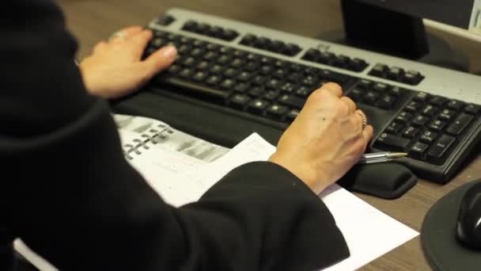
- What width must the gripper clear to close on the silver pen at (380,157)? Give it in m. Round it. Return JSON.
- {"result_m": 0.01}
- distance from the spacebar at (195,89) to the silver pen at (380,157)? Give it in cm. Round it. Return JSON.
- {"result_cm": 27}
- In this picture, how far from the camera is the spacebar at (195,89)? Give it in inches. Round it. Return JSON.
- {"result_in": 51}
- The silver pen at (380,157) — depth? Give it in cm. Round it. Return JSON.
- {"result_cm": 115}
